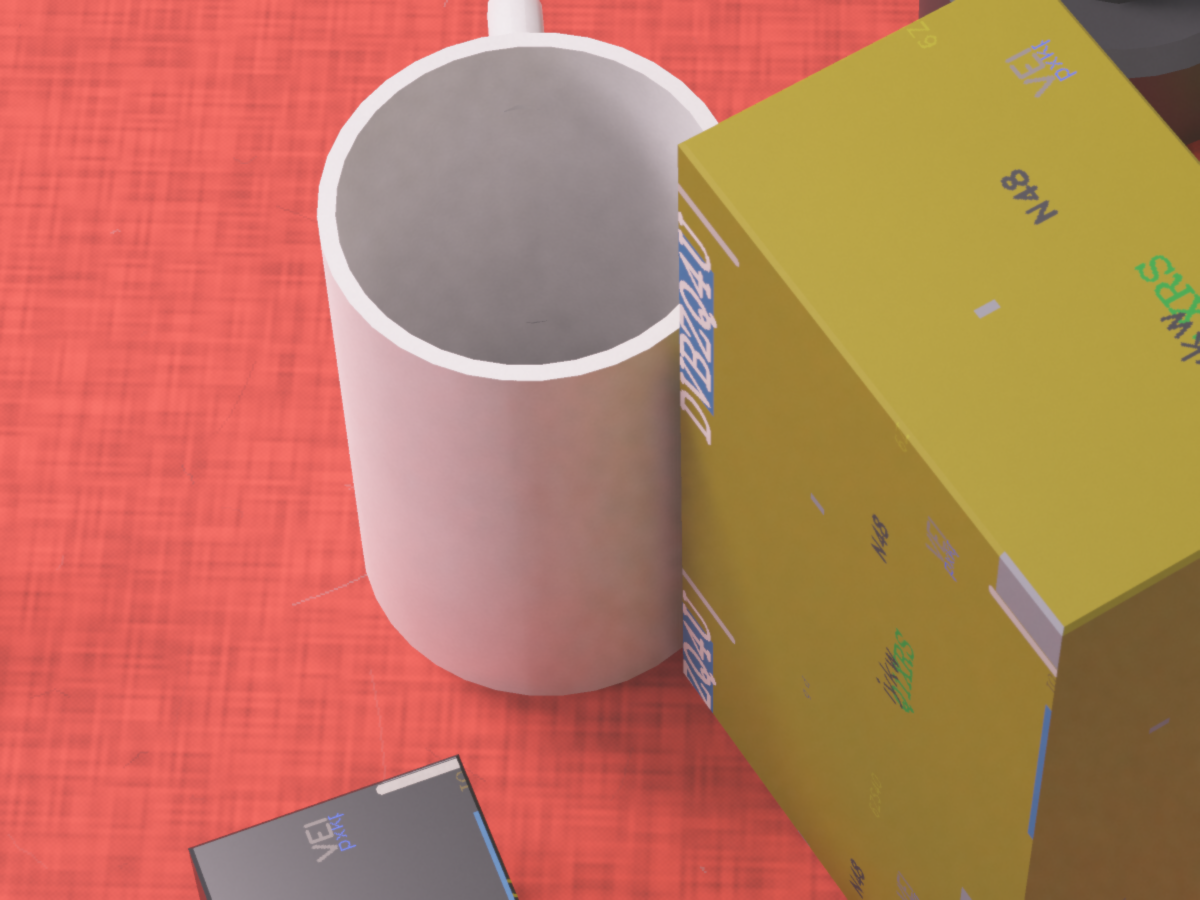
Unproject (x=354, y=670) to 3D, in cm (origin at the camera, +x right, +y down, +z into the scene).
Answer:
(-4.6, 4.1, 79.1)

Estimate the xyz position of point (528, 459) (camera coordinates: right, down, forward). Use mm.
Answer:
(-12, 2, 717)

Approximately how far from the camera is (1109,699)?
24.74 inches

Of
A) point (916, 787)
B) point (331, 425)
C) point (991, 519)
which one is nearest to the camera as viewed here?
point (991, 519)

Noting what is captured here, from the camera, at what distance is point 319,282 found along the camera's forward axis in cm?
83.7

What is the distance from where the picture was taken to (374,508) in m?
0.762

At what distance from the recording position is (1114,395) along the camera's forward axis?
62.0 cm

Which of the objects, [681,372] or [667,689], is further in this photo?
[667,689]

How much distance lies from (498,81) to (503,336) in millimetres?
80

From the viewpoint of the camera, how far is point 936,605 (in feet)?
2.107

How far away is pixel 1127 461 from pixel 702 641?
0.166m

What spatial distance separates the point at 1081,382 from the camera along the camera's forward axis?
2.040 feet

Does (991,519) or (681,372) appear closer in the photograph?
(991,519)

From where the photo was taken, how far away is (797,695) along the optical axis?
0.730 m

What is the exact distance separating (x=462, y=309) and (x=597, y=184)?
45 millimetres

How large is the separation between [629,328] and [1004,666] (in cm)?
18.8

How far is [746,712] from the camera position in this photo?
2.505ft
